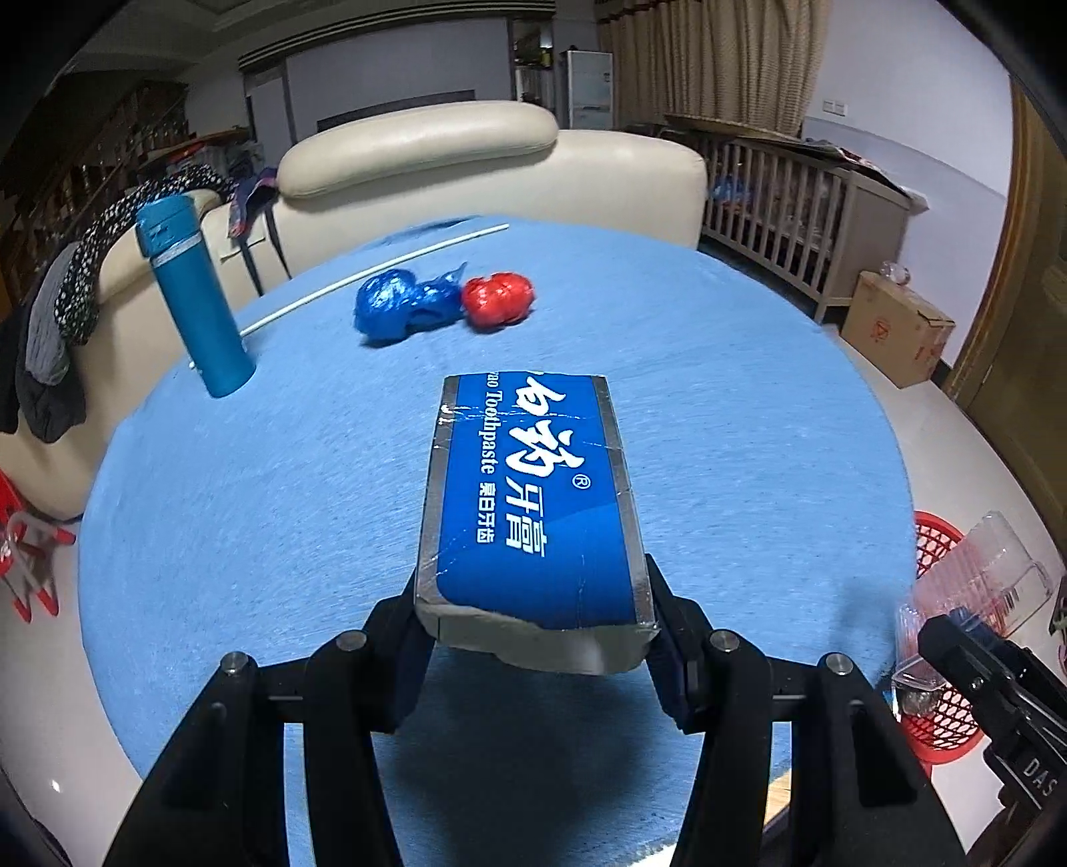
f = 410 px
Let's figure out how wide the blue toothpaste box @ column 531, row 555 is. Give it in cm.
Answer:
I'd estimate 5 cm.
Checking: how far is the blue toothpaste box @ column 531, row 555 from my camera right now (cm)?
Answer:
About 9 cm.
